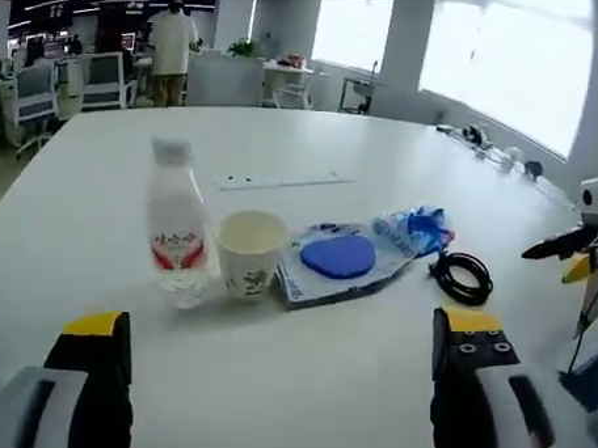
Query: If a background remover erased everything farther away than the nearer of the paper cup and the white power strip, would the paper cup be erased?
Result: no
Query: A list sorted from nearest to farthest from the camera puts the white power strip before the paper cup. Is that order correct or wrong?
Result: wrong
